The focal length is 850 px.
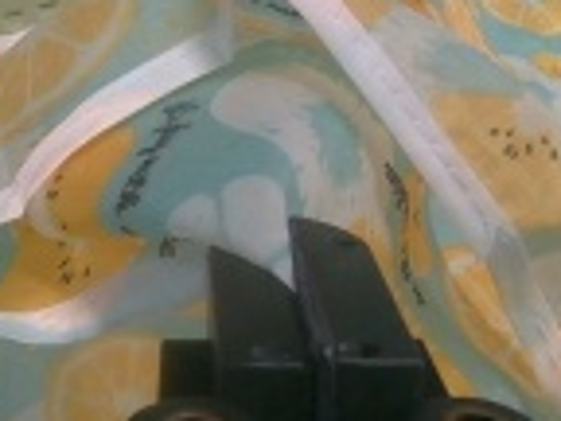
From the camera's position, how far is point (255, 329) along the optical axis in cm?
8.9

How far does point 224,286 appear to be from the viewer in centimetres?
10.1

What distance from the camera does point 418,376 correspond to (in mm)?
81

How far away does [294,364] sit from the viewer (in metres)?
0.08

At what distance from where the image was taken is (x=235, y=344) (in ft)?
0.28

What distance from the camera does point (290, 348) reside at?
0.09m

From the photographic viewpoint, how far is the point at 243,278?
107 mm

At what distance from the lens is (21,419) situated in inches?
9.30
